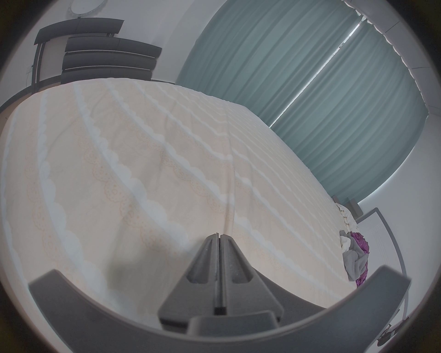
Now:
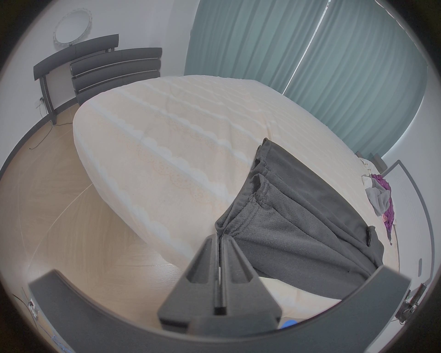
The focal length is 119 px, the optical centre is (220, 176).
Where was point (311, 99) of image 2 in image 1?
[298, 136]
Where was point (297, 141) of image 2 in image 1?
[277, 218]
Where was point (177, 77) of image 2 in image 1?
[134, 82]
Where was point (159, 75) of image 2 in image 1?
[148, 76]
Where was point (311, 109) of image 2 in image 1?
[296, 146]
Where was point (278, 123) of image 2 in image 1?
[254, 183]
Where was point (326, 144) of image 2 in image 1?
[312, 202]
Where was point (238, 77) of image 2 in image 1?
[229, 99]
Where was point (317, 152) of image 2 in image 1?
[301, 228]
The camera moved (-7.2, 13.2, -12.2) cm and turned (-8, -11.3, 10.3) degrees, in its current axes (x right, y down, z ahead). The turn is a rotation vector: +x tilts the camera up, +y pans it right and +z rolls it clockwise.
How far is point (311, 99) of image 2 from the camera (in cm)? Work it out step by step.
In image 1: (298, 136)
Lens distortion: too large to triangulate
Estimated depth ≈ 106.2 cm
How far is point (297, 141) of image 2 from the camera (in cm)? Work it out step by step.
In image 1: (277, 218)
Lens distortion: too large to triangulate
Estimated depth ≈ 30.8 cm
